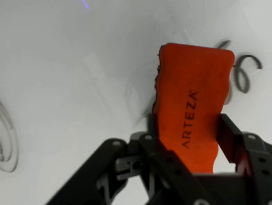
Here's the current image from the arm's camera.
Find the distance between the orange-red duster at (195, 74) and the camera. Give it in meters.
about 0.146 meters

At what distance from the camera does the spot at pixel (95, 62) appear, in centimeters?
about 24.6 centimeters

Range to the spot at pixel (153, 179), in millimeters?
about 100 millimeters

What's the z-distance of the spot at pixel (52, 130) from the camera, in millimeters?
about 283 millimeters

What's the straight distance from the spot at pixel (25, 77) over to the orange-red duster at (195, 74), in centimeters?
about 21.7 centimeters

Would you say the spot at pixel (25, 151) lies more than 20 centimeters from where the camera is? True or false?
true

